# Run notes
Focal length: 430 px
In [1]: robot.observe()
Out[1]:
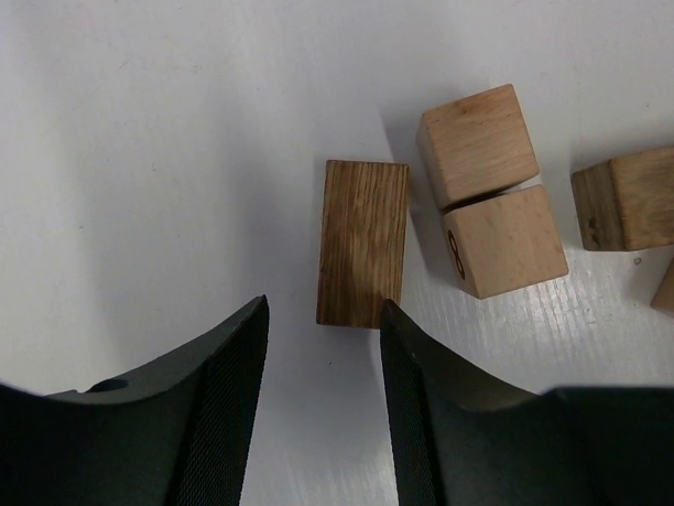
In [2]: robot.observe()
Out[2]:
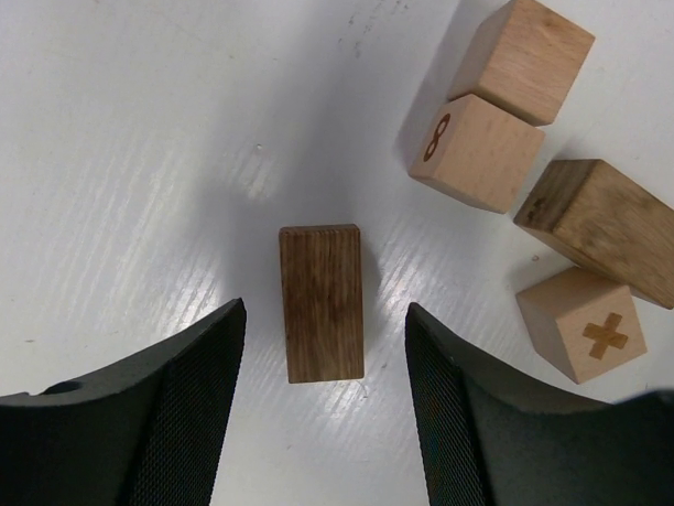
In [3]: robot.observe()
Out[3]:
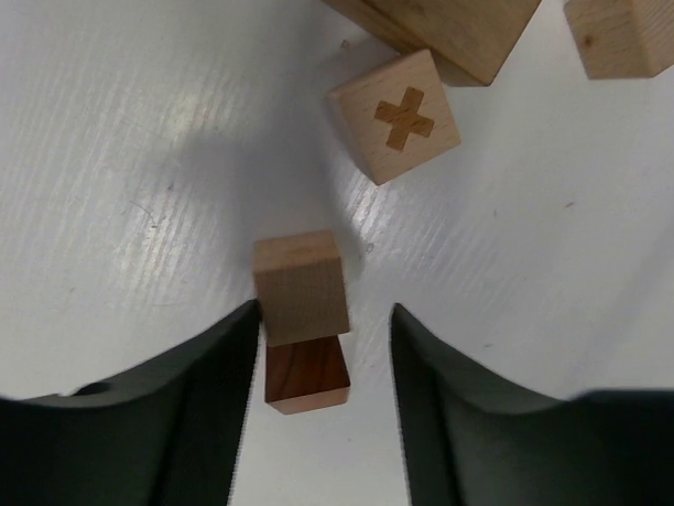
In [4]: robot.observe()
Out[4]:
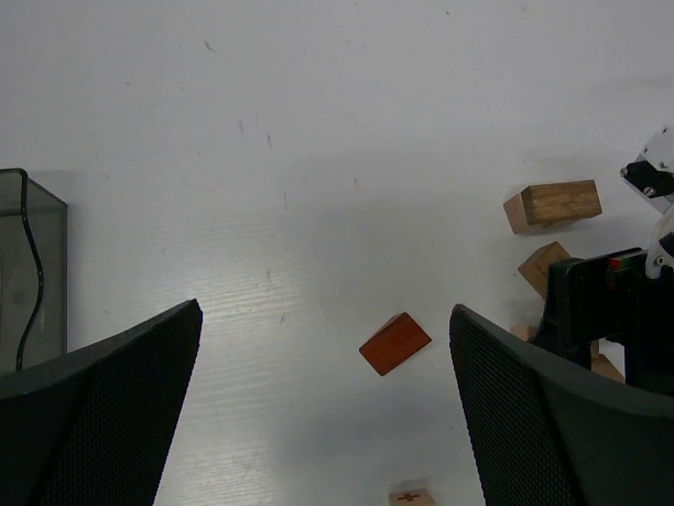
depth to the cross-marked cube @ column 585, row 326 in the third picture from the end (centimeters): 15.4
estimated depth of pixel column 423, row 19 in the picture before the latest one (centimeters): 11.8
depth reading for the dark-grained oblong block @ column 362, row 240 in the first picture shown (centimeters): 15.1
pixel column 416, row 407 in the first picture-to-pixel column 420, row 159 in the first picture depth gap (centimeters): 8.2
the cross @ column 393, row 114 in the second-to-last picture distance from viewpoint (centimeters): 12.6
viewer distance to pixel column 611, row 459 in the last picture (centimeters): 5.8
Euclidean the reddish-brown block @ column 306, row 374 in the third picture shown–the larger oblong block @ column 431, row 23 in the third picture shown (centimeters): 11.8
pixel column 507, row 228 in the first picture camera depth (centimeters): 13.2
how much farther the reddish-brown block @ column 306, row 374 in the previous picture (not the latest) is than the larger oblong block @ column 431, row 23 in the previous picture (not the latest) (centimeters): 3.4
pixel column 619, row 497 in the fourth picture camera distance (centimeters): 6.0
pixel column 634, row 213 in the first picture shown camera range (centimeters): 12.9
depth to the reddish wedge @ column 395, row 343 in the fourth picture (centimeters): 33.7
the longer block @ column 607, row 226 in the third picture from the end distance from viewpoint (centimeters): 14.7
